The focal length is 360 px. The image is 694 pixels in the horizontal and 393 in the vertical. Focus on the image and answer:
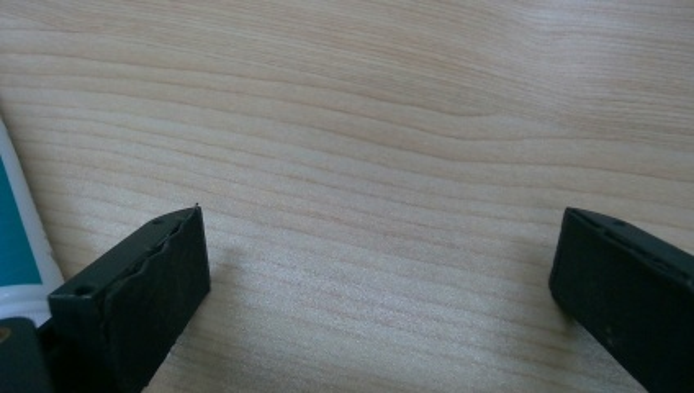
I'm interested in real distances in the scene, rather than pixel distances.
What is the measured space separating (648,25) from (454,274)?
0.14 m

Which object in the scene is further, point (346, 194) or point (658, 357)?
point (346, 194)

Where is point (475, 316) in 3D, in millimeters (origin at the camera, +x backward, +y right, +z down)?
(-94, 34, 32)

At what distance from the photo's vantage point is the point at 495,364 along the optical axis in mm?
89

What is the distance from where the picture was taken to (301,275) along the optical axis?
0.10m

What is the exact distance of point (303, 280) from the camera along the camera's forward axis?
98 millimetres

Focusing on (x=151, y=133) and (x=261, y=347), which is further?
(x=151, y=133)

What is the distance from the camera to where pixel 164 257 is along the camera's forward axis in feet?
0.22

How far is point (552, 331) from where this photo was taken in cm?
9.2

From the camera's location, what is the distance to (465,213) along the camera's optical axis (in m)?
0.11

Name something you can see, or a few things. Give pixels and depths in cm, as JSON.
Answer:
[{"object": "tube", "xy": [17, 238], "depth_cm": 8.6}]

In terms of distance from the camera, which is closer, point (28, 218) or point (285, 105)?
point (28, 218)

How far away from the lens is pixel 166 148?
11.7cm

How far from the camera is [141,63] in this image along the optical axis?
5.30 inches

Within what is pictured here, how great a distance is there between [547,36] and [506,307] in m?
0.11

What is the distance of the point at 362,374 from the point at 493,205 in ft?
0.20

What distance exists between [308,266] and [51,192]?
0.279 feet

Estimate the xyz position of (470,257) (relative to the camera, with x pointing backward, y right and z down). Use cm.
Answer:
(-10.1, 3.5, 1.8)
